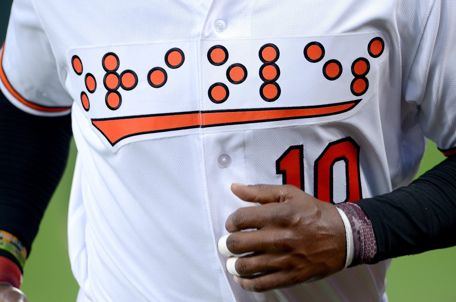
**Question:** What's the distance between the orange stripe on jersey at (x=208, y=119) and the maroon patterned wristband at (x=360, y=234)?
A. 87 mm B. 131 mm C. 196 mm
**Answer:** C. 196 mm

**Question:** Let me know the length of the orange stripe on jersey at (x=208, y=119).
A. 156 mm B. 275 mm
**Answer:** B. 275 mm

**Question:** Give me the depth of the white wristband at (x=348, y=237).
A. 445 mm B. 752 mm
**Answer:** B. 752 mm

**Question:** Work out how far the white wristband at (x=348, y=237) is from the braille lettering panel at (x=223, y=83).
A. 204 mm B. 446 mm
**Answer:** A. 204 mm

